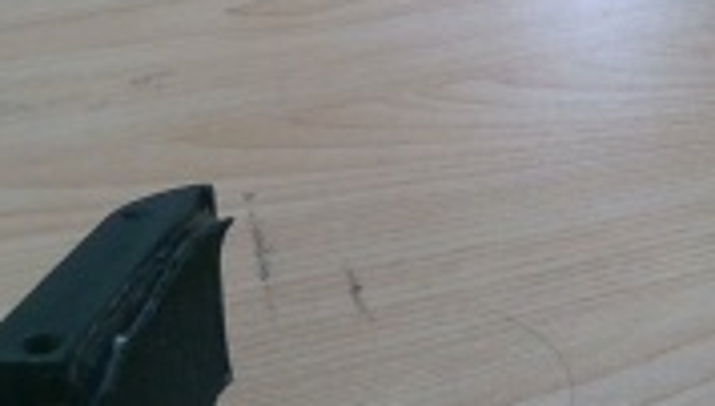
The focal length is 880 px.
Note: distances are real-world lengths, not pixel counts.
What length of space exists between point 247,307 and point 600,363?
86 millimetres

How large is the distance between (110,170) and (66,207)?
0.016m

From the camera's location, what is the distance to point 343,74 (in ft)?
0.884

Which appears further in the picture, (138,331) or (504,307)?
(504,307)

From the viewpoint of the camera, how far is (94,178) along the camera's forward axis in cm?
24.2

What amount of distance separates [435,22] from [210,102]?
0.079 meters

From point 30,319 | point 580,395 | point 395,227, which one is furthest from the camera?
point 395,227

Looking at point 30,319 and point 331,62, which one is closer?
point 30,319

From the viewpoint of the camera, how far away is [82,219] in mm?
233

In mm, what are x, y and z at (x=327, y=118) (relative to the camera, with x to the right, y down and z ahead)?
(-8, -25, 257)

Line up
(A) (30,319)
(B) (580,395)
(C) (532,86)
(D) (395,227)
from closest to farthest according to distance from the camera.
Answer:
(A) (30,319) < (B) (580,395) < (D) (395,227) < (C) (532,86)

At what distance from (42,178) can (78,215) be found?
0.058ft

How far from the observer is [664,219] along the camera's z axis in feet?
0.759

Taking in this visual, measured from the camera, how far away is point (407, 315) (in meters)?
0.212

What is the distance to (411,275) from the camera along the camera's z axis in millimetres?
220

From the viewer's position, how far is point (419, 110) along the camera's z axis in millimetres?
259

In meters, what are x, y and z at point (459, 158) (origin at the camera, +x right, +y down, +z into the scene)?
(0.029, -0.013, 0.247)

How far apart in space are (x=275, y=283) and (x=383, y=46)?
0.096m

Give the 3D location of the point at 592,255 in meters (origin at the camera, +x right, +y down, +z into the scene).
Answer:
(0.061, 0.014, 0.224)

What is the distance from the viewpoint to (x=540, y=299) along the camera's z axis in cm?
21.5

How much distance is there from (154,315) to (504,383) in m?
0.135

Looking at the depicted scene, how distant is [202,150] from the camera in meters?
0.249
